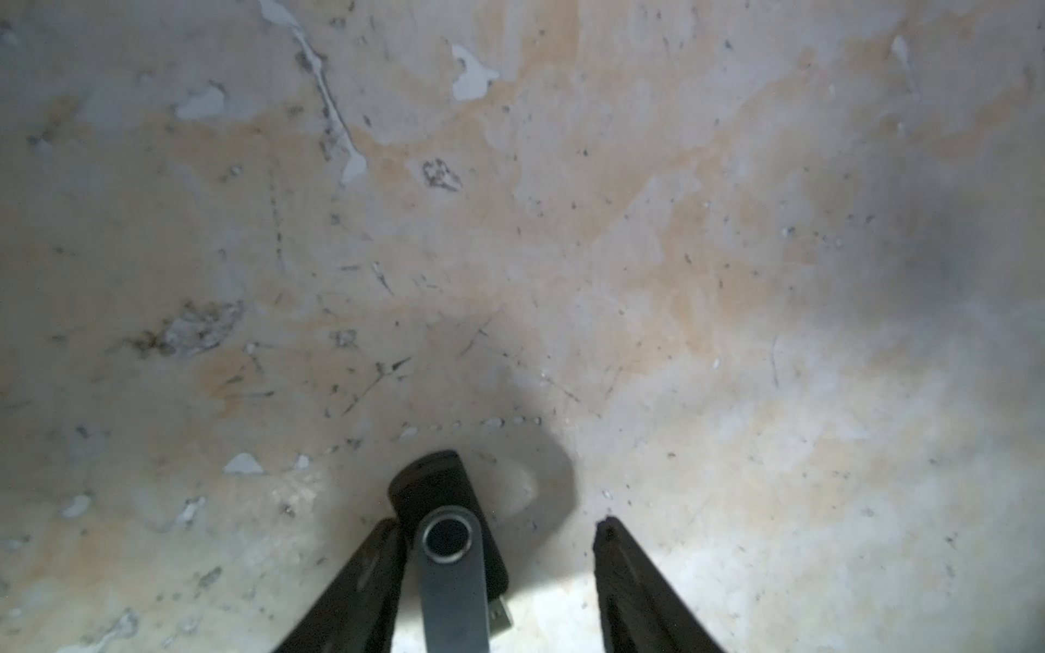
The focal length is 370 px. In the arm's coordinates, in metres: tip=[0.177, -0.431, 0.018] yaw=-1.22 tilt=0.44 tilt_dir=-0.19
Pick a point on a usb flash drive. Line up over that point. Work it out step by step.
Usb flash drive: pixel (435, 485)
Spot straight below the gripper: (503, 521)
Error right in the image ≈ -0.019 m
Error up in the image ≈ 0.014 m
Image right, in the arm's axes = (cos(yaw), sin(yaw)) = (cos(-1.22), sin(-1.22)) = (0.344, -0.939)
Image up, in the arm's axes = (-sin(yaw), cos(yaw)) = (0.939, 0.344)
Move = error right × image right + error up × image up = -0.019 × (0.344, -0.939) + 0.014 × (0.939, 0.344) = (0.007, 0.023) m
New position = tip + move = (0.177, -0.431) + (0.007, 0.023) = (0.184, -0.408) m
Length of the move = √(0.007² + 0.023²) = 0.024 m
Already lined up (within 0.02 m)? 0.024 ≥ 0.02, so no
